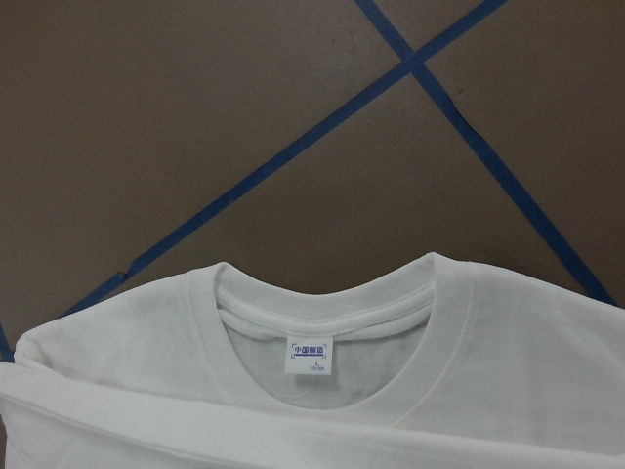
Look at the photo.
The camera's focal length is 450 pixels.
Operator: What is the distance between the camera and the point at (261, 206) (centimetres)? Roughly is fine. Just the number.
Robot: 33
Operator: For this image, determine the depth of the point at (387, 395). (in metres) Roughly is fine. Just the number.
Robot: 0.28
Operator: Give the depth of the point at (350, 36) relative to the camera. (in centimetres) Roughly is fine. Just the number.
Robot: 33
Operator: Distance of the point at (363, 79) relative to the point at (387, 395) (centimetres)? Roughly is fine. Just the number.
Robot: 21
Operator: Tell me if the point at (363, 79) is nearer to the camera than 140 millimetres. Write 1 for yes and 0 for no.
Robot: 0
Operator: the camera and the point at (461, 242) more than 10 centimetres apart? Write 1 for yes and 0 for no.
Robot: 1
